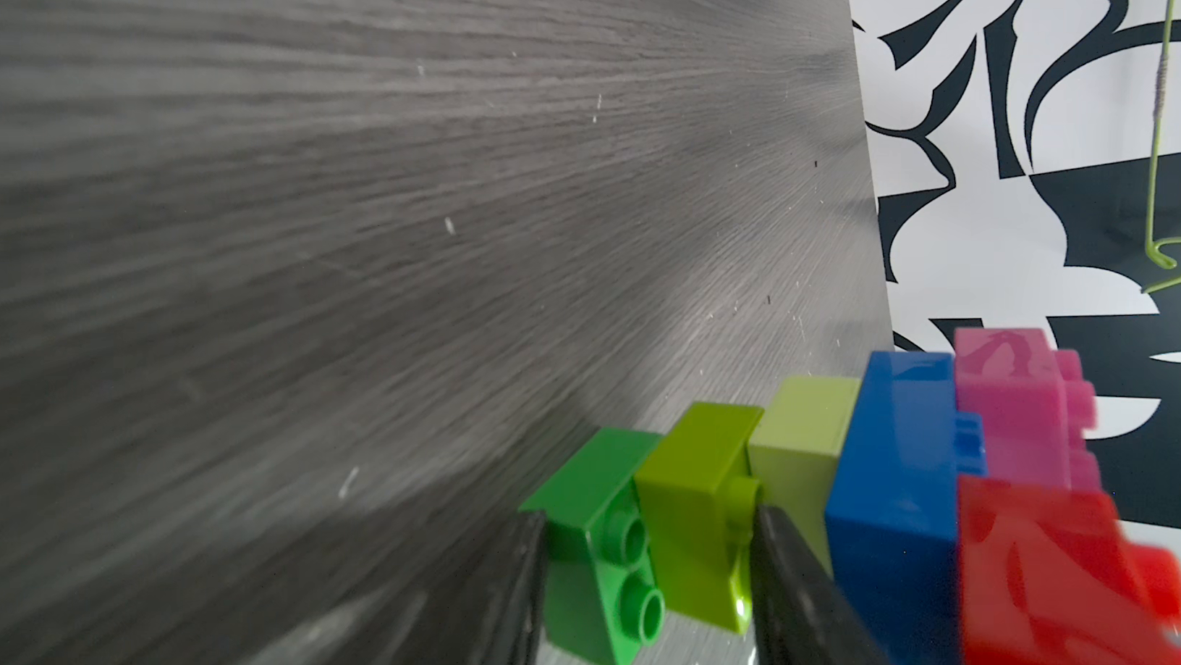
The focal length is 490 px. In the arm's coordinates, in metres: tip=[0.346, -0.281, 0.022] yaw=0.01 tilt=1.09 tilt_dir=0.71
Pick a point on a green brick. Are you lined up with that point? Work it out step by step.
Green brick: pixel (598, 545)
Going straight down, the gripper lands at: (632, 540)
Error right in the picture: about -0.019 m
Error up in the picture: about 0.006 m
Picture right, in the arm's axes = (cos(yaw), sin(yaw)) = (cos(0.01), sin(0.01)) = (1.000, 0.010)
Picture up, in the arm's axes = (-sin(yaw), cos(yaw)) = (-0.010, 1.000)
Move = error right * picture right + error up * picture up = -0.019 * (1.000, 0.010) + 0.006 * (-0.010, 1.000) = (-0.019, 0.006) m
Target = tip + move = (0.346, -0.281) + (-0.019, 0.006) = (0.327, -0.275) m
Length of the move = sqrt((-0.019)^2 + 0.006^2) = 0.01992 m
Lined up (within 0.02 m)? 0.01992 < 0.02, so yes
